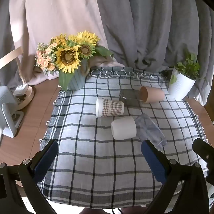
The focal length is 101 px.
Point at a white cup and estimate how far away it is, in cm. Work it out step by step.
Pixel: (124, 128)
Endpoints: (111, 130), (136, 126)
Apparent size = √((136 - 111)² + (130 - 126)²) = 25 px
True size ≈ 7.2 cm
Distance from the camera = focal length × true size / apparent size = 101 × 7.2 / 25 = 29.1 cm
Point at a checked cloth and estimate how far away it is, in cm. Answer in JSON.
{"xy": [101, 161], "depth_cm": 26.8}
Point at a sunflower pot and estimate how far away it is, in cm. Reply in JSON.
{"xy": [74, 81], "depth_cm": 42.8}
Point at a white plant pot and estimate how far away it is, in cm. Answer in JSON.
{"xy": [181, 85], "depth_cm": 36.0}
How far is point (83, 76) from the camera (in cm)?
44.6
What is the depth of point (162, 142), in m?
0.24
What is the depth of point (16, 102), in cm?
31.8
